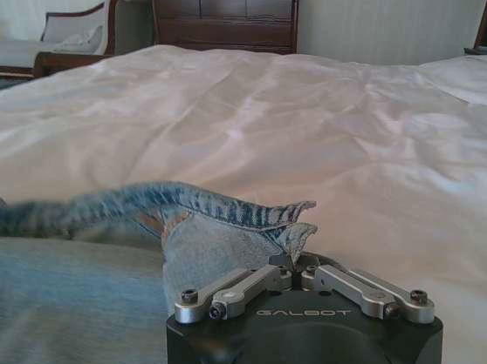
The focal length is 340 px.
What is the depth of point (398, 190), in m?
0.42
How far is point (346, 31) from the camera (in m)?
3.05
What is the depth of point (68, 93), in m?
0.75
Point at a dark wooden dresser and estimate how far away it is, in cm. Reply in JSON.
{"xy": [196, 16], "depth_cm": 266.4}
